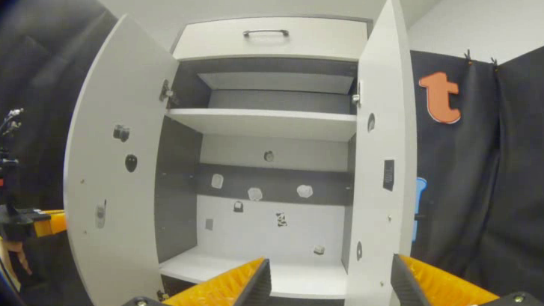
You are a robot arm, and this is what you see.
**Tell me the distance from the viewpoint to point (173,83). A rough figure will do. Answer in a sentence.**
From the lens, point (173,83) is about 0.47 metres away.

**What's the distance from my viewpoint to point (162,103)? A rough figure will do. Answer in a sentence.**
Point (162,103) sits 0.44 metres from the camera.

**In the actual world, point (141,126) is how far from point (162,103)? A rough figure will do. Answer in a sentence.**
A string stretched from point (141,126) to point (162,103) would measure 0.08 metres.

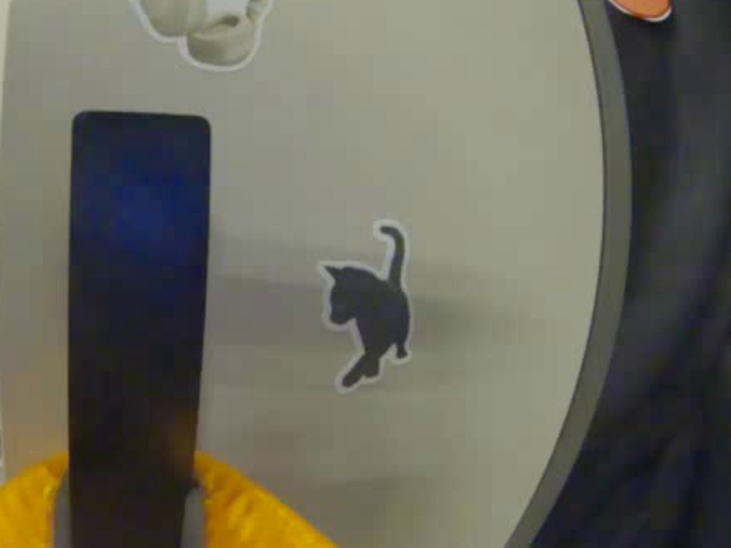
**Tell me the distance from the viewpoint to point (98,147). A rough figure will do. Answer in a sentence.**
From the lens, point (98,147) is about 0.09 metres away.

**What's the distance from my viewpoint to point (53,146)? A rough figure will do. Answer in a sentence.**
Point (53,146) sits 0.12 metres from the camera.

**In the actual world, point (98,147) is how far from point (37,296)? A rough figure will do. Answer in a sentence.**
A string stretched from point (98,147) to point (37,296) would measure 0.06 metres.

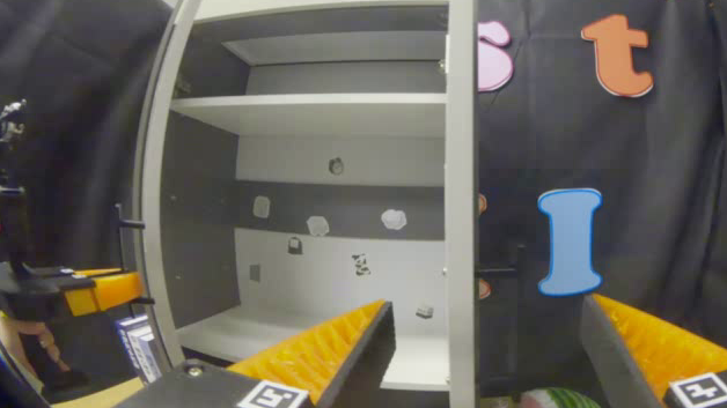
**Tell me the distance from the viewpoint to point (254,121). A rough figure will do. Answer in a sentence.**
From the lens, point (254,121) is about 0.49 metres away.

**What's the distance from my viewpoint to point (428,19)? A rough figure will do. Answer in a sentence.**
Point (428,19) sits 0.41 metres from the camera.

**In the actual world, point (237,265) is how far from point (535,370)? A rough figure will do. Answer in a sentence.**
A string stretched from point (237,265) to point (535,370) would measure 0.68 metres.

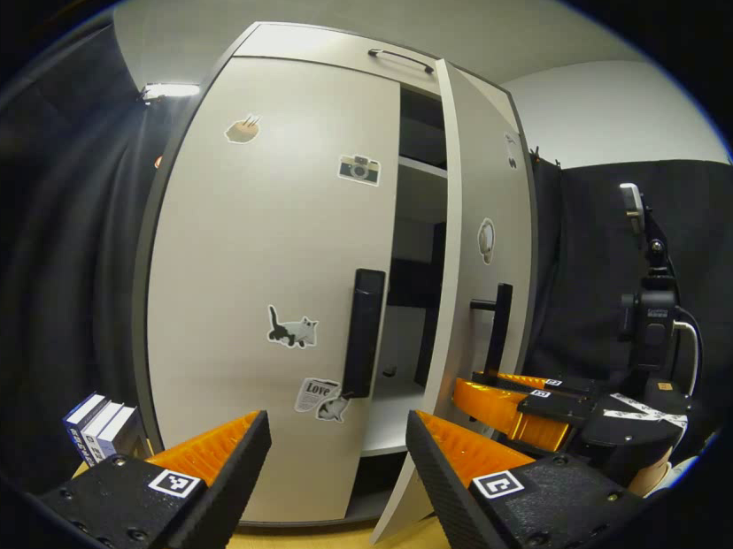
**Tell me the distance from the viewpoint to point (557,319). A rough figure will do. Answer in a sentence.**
From the lens, point (557,319) is about 1.01 metres away.

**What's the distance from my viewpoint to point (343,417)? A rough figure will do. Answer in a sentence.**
Point (343,417) sits 0.29 metres from the camera.

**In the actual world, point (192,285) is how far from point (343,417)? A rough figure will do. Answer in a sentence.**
A string stretched from point (192,285) to point (343,417) would measure 0.23 metres.

